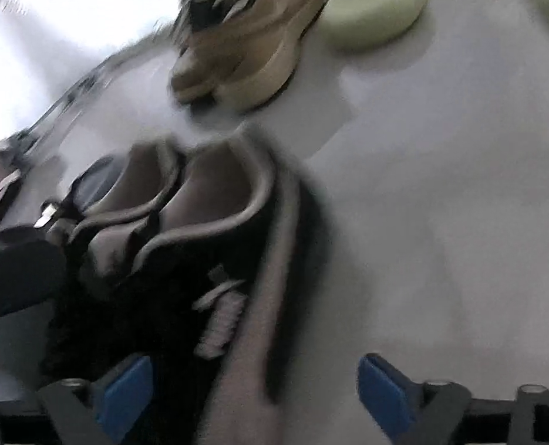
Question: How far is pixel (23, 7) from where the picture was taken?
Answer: About 77.9 cm.

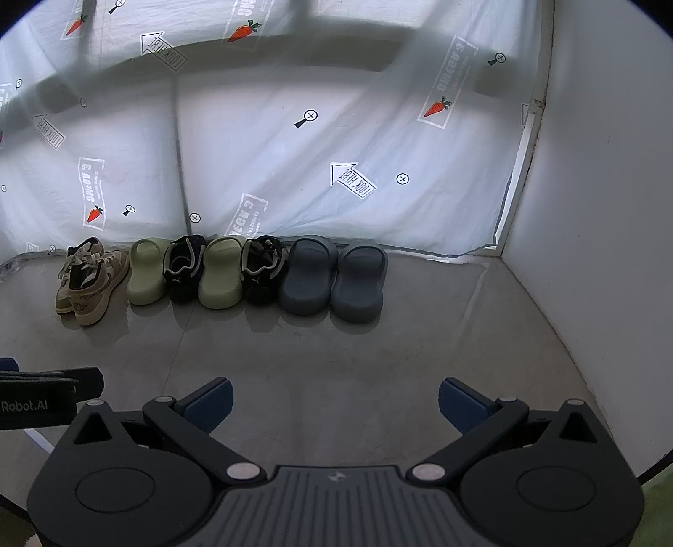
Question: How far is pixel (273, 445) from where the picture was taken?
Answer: About 38.7 cm.

